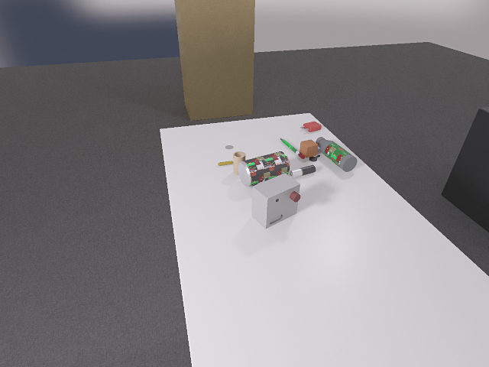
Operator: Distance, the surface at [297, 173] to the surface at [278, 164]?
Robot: 67 millimeters
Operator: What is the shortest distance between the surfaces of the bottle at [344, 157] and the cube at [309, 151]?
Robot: 10 millimeters
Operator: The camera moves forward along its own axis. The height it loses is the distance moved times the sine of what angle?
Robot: 35°
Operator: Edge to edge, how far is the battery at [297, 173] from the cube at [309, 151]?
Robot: 64 millimeters
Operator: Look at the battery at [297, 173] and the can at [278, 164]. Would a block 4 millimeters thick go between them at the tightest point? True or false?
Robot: true
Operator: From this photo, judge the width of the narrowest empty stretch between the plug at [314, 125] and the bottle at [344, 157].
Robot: 99 millimeters
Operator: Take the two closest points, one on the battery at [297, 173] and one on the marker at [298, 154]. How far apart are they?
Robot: 58 millimeters
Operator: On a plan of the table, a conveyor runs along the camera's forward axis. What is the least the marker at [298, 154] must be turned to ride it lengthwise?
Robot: 26°
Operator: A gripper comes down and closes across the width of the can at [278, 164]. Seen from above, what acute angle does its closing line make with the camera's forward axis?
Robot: 27°
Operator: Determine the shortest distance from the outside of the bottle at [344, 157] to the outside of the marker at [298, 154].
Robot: 52 millimeters
